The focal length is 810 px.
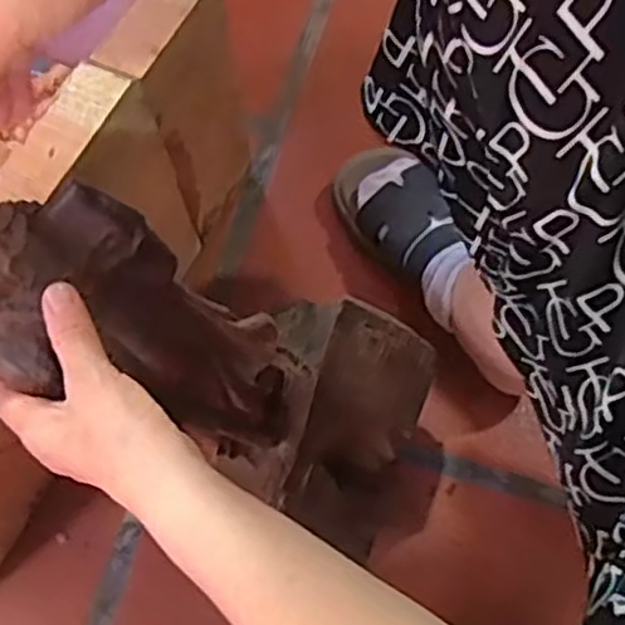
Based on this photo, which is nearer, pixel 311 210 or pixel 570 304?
pixel 570 304

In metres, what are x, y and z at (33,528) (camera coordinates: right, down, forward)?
(-0.217, 0.168, 0.621)

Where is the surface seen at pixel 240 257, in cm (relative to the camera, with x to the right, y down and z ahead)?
(-6.3, -4.9, 70.7)

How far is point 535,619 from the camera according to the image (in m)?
0.601

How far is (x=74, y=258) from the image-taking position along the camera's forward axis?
40.9 cm

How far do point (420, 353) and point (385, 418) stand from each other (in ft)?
0.168

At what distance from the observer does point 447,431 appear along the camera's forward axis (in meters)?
0.652

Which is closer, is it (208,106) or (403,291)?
(208,106)

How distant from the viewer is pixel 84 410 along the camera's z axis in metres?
0.380

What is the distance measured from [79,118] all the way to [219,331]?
0.505 feet

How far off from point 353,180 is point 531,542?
1.045 feet

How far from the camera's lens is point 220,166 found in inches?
25.75

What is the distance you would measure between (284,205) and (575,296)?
0.379 m

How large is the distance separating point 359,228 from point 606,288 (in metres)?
0.340

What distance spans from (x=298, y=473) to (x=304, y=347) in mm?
78

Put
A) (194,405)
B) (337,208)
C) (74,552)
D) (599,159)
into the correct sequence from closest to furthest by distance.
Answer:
(599,159) < (194,405) < (74,552) < (337,208)

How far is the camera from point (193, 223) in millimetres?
664

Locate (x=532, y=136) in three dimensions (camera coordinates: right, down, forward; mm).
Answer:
(90, -73, 339)

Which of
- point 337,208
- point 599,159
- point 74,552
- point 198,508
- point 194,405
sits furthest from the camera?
point 337,208

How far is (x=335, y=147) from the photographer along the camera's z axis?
2.366 feet

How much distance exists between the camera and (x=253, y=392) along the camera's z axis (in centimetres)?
47.5

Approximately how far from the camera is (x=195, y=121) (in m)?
0.581
